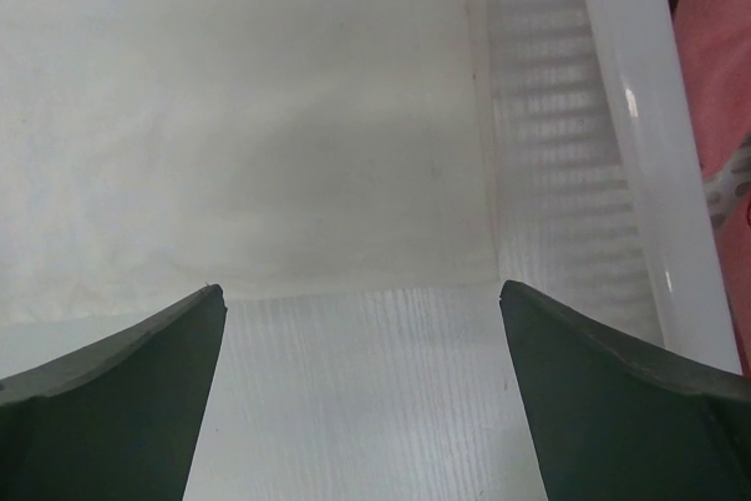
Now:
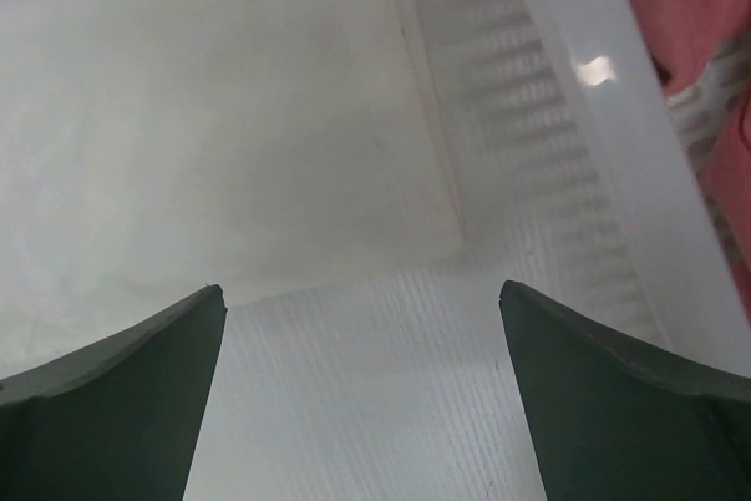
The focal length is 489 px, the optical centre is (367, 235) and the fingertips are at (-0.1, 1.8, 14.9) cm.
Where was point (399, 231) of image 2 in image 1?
[437, 252]
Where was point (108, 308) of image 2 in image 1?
[152, 283]
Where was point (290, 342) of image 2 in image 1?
[319, 338]
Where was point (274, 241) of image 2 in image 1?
[316, 245]
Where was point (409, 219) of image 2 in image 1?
[448, 243]
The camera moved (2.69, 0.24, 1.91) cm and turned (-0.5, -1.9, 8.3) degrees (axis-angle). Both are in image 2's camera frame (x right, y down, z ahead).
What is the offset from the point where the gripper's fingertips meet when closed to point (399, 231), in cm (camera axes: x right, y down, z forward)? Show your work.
Same point in image 1: (437, 252)
Lens distortion: small
Corrected for the turn = (437, 252) rotated by (0.5, 1.9, -8.3) degrees = (455, 236)
Parallax in x = 455 − 399 = 56 px
Pixels from centre = 455 − 367 = 88 px
Depth = (focal length × move right − pixels from centre × move ahead) ÷ parallax = (489 × 2.69 − 88 × 1.91) ÷ 56 = (1315.41 − 168.08) ÷ 56 = 1147.33 ÷ 56 = 20.5 cm
Right of the camera = (x − centre x) × depth ÷ focal length = (399 − 367) × 20.5 ÷ 489 = 1.3 cm
Down from the camera = (y − centre y) × depth ÷ focal length = (231 − 235) × 20.5 ÷ 489 = -0.2 cm
Offset = (right, down, depth) − fingertips = (1.3, -0.2, 20.5) − (-0.1, 1.8, 14.9) = (1.4, -2.0, 5.6) cm
Between the fingers? no
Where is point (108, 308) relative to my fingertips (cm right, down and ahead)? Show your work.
Same point in image 1: (152, 283)
Lens distortion: small
Corrected for the turn = (152, 283) rotated by (0.5, 1.9, -8.3) degrees = (180, 307)
Parallax in x = 180 − 108 = 72 px
Pixels from centre = 180 − 367 = -187 px
Depth = (focal length × move right − pixels from centre × move ahead) ÷ parallax = (489 × 2.69 − (-187) × 1.91) ÷ 72 = (1315.41 − (-357.17)) ÷ 72 = 1672.58 ÷ 72 = 23.2 cm
Right of the camera = (x − centre x) × depth ÷ focal length = (108 − 367) × 23.2 ÷ 489 = -12.3 cm
Down from the camera = (y − centre y) × depth ÷ focal length = (308 − 235) × 23.2 ÷ 489 = 3.5 cm
Offset = (right, down, depth) − fingertips = (-12.3, 3.5, 23.2) − (-0.1, 1.8, 14.9) = (-12.2, 1.7, 8.3) cm
Between the fingers? no
